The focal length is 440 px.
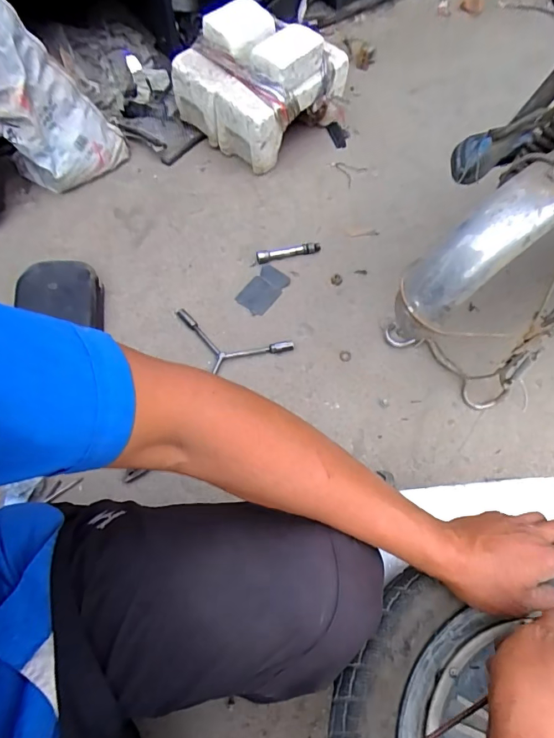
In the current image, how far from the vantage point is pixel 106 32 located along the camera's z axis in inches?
48.94

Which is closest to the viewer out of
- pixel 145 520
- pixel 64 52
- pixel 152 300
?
pixel 145 520

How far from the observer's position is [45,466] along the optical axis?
237mm

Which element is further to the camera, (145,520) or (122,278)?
(122,278)

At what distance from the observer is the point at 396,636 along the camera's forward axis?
1.148 feet

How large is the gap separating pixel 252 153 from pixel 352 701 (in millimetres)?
1129

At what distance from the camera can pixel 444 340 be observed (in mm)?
902

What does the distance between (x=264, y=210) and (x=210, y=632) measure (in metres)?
0.953

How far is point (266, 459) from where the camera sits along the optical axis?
0.302m

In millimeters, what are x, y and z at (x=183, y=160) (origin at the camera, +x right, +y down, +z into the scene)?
(-229, -505, 1168)

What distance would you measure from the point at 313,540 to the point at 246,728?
0.444 metres

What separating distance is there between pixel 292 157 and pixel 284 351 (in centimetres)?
64.3

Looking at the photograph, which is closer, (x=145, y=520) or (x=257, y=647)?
(x=257, y=647)

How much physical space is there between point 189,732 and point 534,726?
523mm

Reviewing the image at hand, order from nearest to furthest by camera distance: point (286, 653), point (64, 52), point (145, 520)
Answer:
point (286, 653)
point (145, 520)
point (64, 52)

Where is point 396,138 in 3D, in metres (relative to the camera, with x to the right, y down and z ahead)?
(0.365, -0.677, 1.393)

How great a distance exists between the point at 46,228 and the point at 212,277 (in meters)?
0.366

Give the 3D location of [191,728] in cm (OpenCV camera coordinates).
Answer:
(-11.8, 50.5, 55.6)

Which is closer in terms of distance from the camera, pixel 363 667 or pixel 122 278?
pixel 363 667

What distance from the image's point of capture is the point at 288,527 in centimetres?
34.1

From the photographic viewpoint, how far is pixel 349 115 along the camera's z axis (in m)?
1.319

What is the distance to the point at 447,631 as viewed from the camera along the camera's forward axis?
1.168 ft

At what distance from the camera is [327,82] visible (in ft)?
3.751
